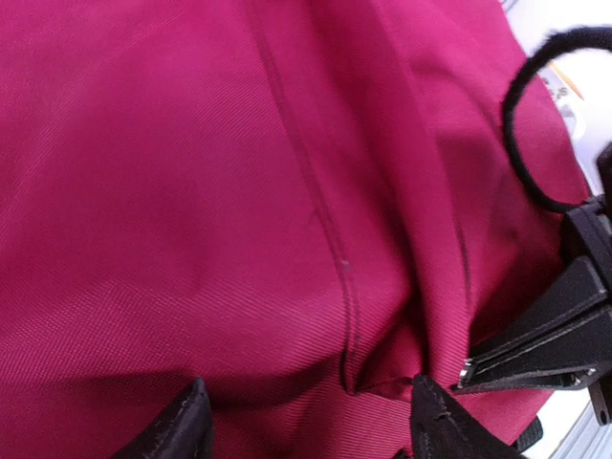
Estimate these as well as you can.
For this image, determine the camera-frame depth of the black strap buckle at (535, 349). 4.2 in
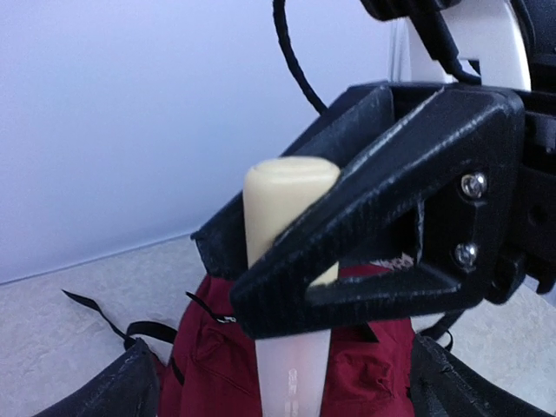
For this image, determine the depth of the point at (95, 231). 22.7 in
